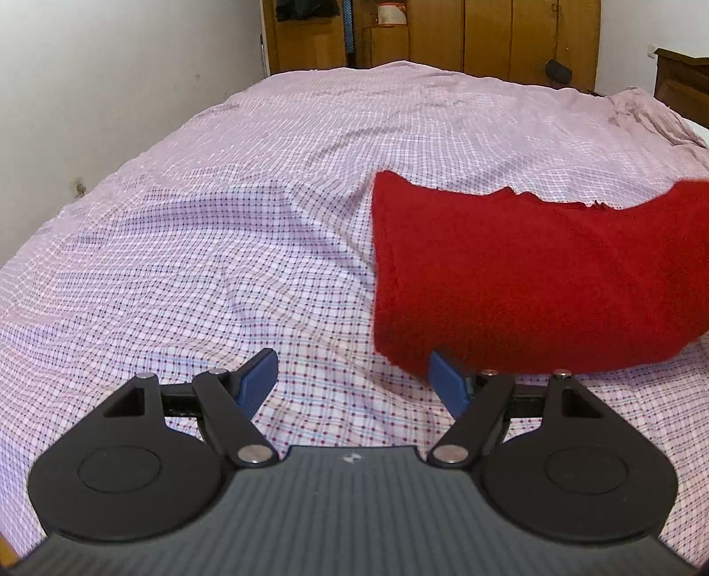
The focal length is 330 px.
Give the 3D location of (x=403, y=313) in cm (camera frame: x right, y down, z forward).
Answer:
(2.8, 1.9, 18.9)

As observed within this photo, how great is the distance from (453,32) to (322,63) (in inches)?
50.35

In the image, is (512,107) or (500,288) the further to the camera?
(512,107)

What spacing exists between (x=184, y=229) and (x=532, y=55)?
2.860m

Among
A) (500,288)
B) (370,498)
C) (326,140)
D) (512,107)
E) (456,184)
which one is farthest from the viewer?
(512,107)

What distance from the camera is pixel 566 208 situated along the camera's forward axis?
0.330 m

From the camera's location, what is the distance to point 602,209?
0.336 meters

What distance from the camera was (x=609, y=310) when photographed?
177mm

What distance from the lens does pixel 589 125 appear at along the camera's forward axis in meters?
0.647

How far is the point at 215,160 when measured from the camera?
18.86 inches

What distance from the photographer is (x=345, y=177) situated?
37.8cm

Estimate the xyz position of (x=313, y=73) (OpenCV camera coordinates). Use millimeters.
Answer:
(-169, -848, 1167)

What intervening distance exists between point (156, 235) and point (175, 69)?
214.3 cm

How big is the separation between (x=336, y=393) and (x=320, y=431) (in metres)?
0.028

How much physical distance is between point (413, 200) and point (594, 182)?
0.325m

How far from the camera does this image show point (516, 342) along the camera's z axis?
0.579 feet

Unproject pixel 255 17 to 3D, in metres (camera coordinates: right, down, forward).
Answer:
(-0.969, -2.580, 2.390)

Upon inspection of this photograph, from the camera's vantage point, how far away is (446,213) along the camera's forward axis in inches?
10.88

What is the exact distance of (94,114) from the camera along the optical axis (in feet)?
3.783

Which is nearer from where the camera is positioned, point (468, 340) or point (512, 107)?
point (468, 340)

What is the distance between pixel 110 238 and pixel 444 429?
16.26 inches

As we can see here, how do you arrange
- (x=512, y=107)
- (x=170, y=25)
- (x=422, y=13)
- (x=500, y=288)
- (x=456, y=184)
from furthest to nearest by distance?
(x=422, y=13) > (x=170, y=25) > (x=512, y=107) > (x=456, y=184) > (x=500, y=288)

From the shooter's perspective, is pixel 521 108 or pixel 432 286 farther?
pixel 521 108
